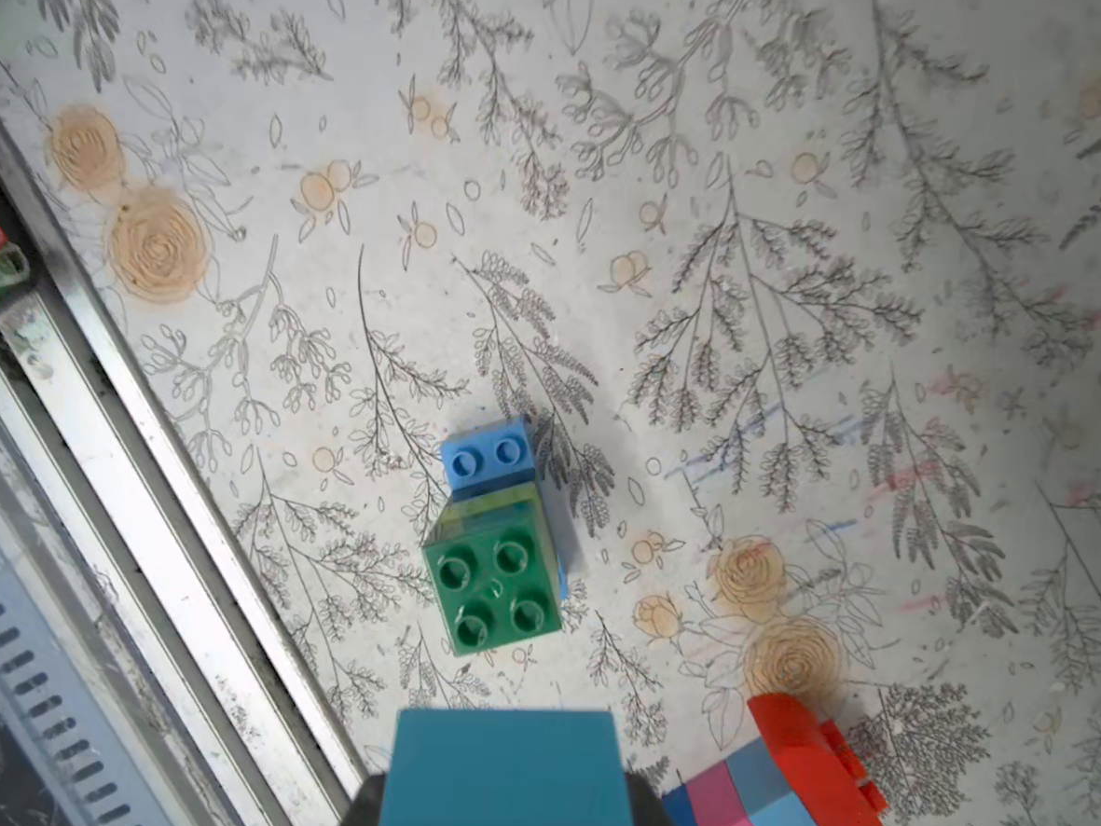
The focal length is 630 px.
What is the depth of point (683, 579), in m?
0.248
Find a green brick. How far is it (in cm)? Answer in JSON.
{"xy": [490, 553], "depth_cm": 17.0}
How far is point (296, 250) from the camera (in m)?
0.235
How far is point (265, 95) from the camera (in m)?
0.226
